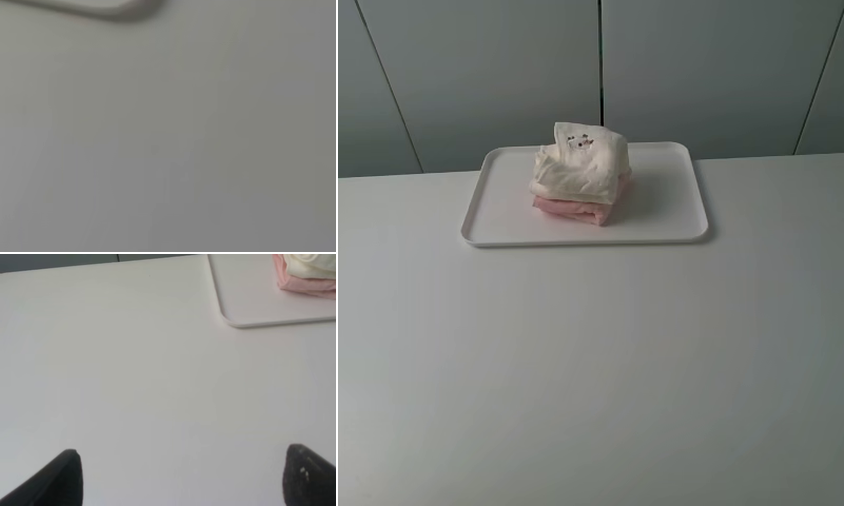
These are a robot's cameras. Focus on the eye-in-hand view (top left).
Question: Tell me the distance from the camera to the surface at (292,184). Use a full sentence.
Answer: The surface at (292,184) has a depth from the camera of 415 mm.

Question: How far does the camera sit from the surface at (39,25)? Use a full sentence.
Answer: Measured from the camera, the surface at (39,25) is 488 mm away.

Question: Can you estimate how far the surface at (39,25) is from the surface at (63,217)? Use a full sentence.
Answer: The estimated distance from the surface at (39,25) to the surface at (63,217) is 165 mm.

